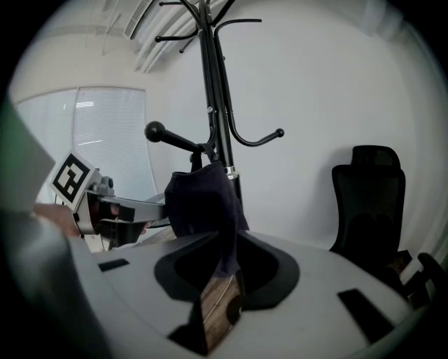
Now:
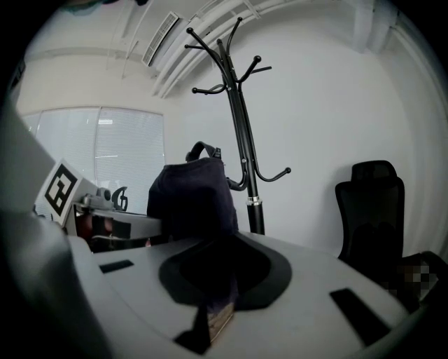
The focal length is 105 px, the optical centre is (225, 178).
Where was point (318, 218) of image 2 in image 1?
[310, 202]
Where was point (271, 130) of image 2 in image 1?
[262, 101]
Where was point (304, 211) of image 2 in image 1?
[295, 194]
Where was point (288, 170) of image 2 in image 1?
[280, 132]
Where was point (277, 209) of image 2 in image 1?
[266, 190]
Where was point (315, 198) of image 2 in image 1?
[308, 179]
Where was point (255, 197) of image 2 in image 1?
[229, 167]
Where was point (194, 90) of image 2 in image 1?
[158, 39]
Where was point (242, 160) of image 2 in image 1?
[208, 109]
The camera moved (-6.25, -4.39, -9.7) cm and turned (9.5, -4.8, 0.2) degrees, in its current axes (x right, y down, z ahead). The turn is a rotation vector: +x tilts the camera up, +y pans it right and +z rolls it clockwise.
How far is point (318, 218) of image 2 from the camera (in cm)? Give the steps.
Match in image 1: (310, 202)
Lens distortion: too large to triangulate
Depth ≈ 64.3 cm
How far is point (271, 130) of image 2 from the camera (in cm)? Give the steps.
Match in image 1: (262, 101)
Lens distortion: too large to triangulate
Depth ≈ 81.8 cm
